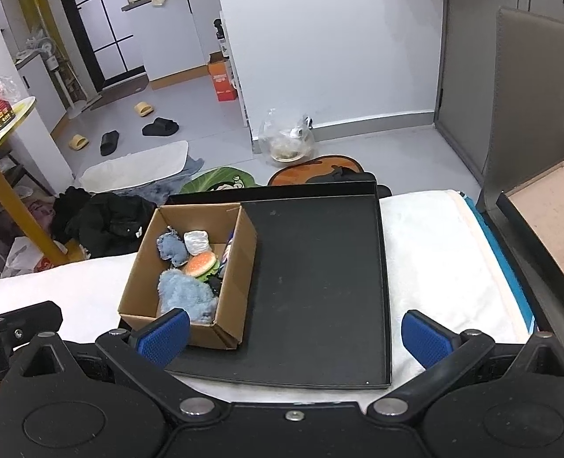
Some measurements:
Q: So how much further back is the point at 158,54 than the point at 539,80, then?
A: 1721 mm
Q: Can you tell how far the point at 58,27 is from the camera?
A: 2095 mm
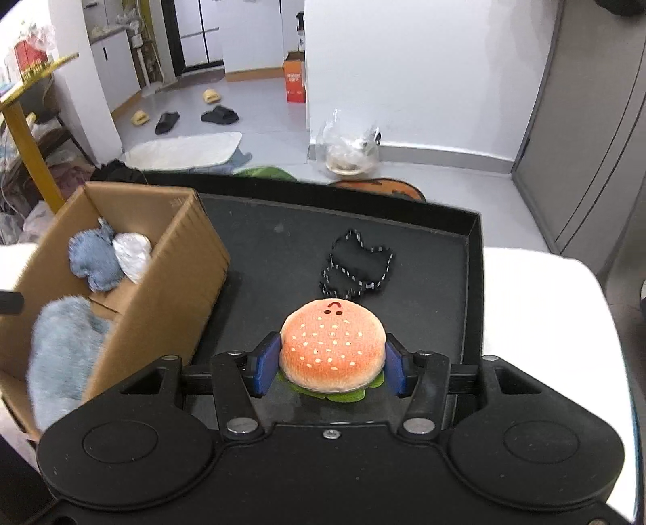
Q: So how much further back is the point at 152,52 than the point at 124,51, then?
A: 365 mm
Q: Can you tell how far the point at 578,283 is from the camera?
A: 240 mm
